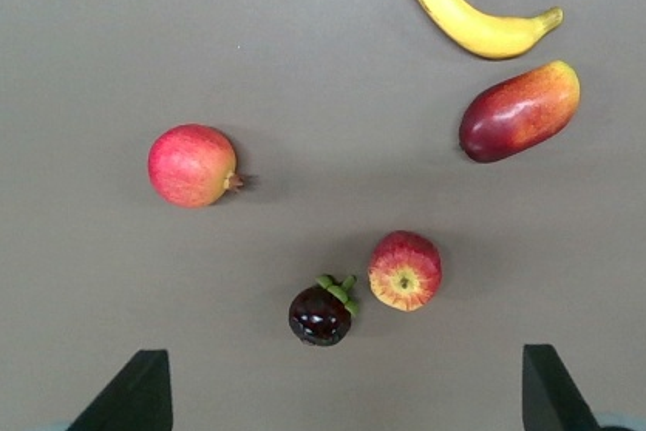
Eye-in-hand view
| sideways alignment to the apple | Right 3 centimeters |
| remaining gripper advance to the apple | 37 centimeters |
